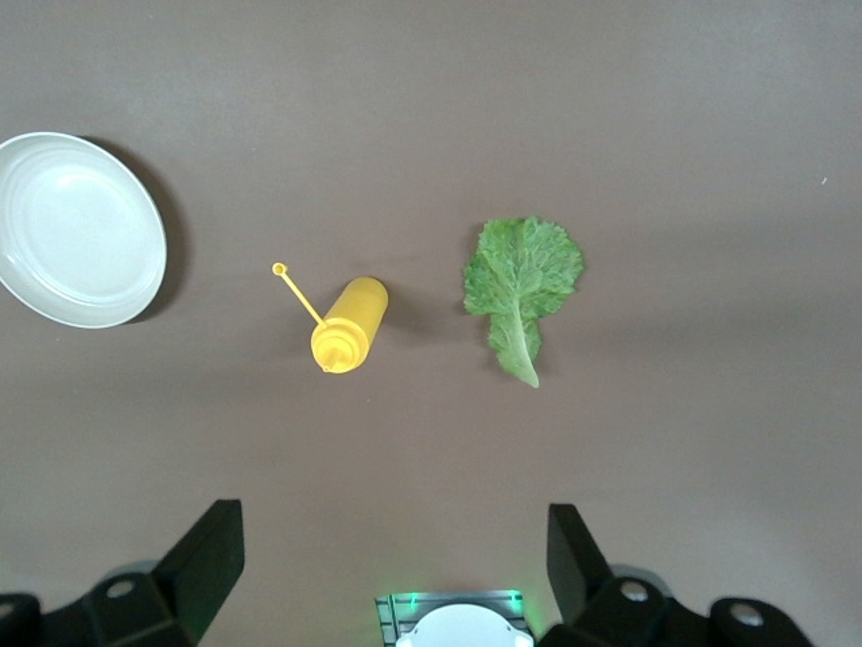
- To find the yellow squeeze bottle near (x=342, y=337) in the image after spotting the green lettuce leaf, should I look left or right?
= left
- A person faces the camera. To push the green lettuce leaf toward the yellow squeeze bottle near (x=342, y=337), which way should they slide it, their right or left?
= right
